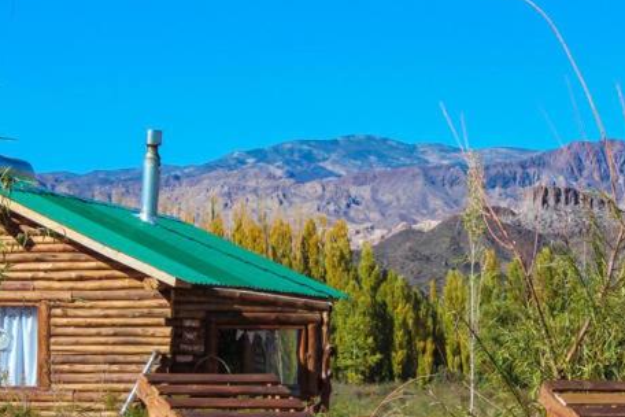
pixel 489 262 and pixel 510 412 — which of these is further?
pixel 489 262

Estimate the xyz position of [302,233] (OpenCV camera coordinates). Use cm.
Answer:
(-27, 69, 4733)

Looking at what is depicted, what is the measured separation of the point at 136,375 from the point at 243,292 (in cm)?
164

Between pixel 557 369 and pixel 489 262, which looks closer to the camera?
pixel 557 369

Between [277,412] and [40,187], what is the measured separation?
39.0ft

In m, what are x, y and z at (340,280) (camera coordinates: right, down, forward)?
(0.70, 1.80, 43.87)

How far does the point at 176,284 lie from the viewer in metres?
19.9

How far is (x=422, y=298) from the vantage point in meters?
45.9

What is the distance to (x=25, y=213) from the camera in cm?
2079

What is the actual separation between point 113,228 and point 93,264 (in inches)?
60.8

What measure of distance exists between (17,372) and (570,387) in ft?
36.5

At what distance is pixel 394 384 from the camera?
130 feet

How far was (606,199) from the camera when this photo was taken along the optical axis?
42.0 ft

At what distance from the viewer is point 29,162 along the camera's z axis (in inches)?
943

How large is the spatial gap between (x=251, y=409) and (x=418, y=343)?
31069 mm

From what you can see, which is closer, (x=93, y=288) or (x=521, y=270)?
(x=521, y=270)

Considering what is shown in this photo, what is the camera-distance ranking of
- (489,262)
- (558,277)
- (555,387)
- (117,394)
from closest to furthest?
(555,387), (558,277), (489,262), (117,394)

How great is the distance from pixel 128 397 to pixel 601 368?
8459 millimetres

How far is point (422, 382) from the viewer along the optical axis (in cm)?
1396

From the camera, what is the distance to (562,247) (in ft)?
45.6

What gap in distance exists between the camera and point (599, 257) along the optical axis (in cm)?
1370

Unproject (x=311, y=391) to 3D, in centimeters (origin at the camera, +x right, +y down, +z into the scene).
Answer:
(-1, 236, 2255)

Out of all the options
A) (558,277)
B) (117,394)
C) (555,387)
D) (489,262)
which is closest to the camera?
(555,387)
